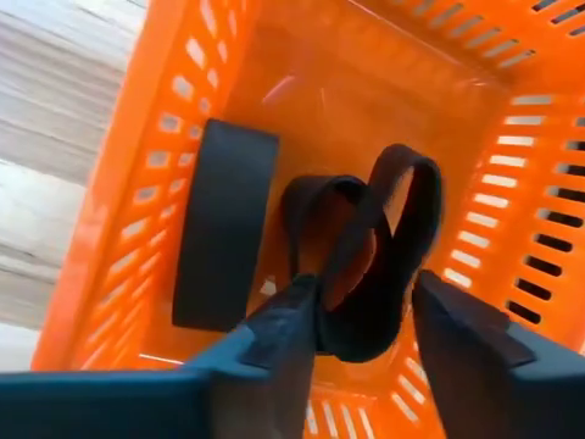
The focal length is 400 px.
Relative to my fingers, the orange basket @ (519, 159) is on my right.
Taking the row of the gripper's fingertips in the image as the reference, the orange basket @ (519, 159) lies above it.
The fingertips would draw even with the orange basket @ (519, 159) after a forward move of 3.0 centimeters.
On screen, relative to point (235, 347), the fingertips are higher.
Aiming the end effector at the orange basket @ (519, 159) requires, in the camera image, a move up.
